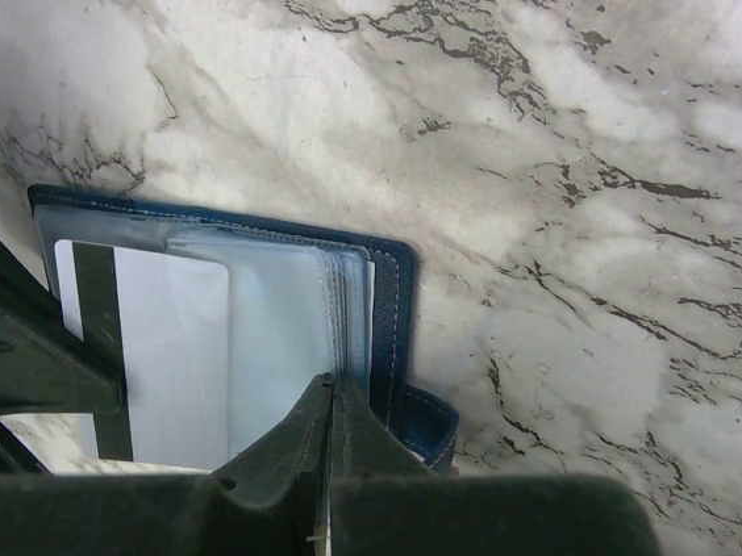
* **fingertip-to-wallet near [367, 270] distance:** 4 cm
